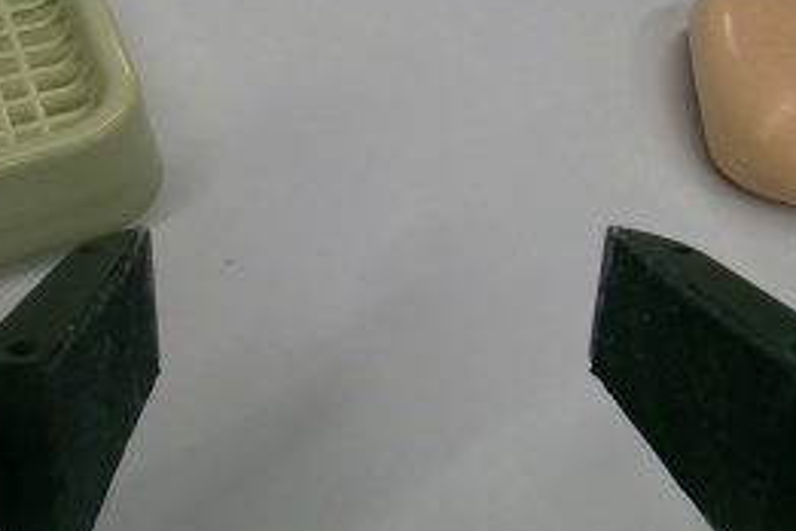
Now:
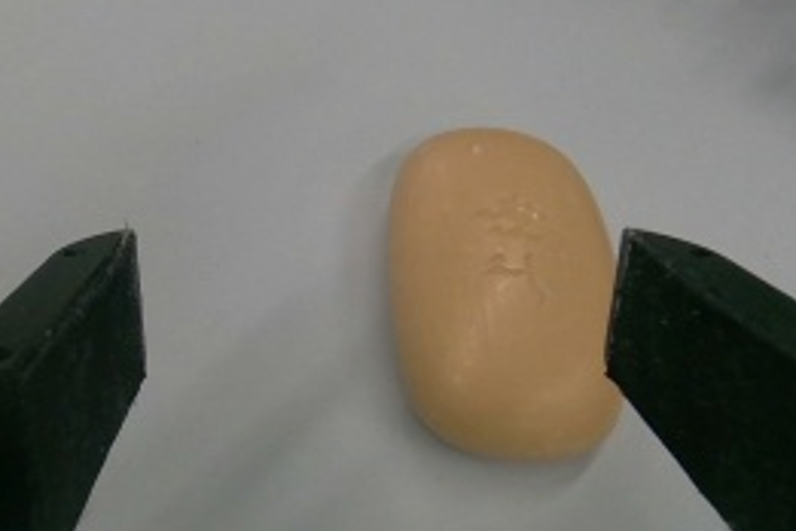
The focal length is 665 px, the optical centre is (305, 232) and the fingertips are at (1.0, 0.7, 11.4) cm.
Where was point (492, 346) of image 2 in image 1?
out of view
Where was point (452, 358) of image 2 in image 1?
[762, 117]
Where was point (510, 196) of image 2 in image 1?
out of view
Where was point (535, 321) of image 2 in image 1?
out of view
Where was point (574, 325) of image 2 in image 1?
out of view
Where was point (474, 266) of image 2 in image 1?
[784, 51]
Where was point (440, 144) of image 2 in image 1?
out of view
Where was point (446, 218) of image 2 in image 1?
[755, 19]
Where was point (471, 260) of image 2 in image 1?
[781, 47]
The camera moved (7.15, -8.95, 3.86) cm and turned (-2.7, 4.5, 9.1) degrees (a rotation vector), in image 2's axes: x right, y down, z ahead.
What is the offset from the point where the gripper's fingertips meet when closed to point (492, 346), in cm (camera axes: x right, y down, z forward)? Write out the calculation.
Same point in image 1: out of view, so can't triangulate
Depth ~ 14.8 cm
Right of the camera = (x - centre x) * depth / focal length = (492 - 305) * 14.8 / 665 = 4.2 cm
Down from the camera = (y - centre y) * depth / focal length = (346 - 232) * 14.8 / 665 = 2.5 cm
Offset = (right, down, depth) - fingertips = (4.2, 2.5, 14.8) - (1.0, 0.7, 11.4) = (3.2, 1.8, 3.4) cm
Is that point where the fingertips would close? no
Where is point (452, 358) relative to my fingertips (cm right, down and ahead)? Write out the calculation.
Same point in image 1: (762, 117)
Lens distortion: small
Without the rotation = (762, 117) rotated by (2.7, -4.5, -9.1) degrees = (669, 26)
Shift in y = 26 - 358 = -332 px
Pixels from centre = 26 - 232 = -206 px
Depth = (focal length * move down - pixels from centre * move ahead) / shift = (665 * (-8.95) - (-206) * 3.86) / (-332) = (-5951.75 - (-795.16)) / (-332) = -5156.59 / (-332) = 15.5 cm
Right of the camera = (x - centre x) * depth / focal length = (452 - 305) * 15.5 / 665 = 3.4 cm
Down from the camera = (y - centre y) * depth / focal length = (358 - 232) * 15.5 / 665 = 2.9 cm
Offset = (right, down, depth) - fingertips = (3.4, 2.9, 15.5) - (1.0, 0.7, 11.4) = (2.4, 2.2, 4.1) cm
Is that point where the fingertips would close? no
